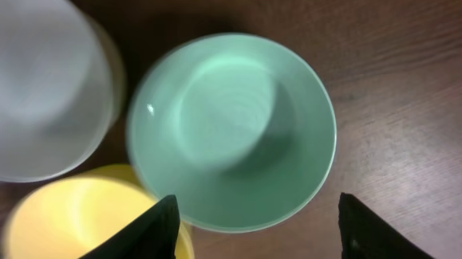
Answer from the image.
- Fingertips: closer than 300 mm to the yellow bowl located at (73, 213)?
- Yes.
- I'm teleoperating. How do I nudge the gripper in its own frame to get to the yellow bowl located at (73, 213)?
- Left by 145 mm; down by 88 mm; forward by 82 mm.
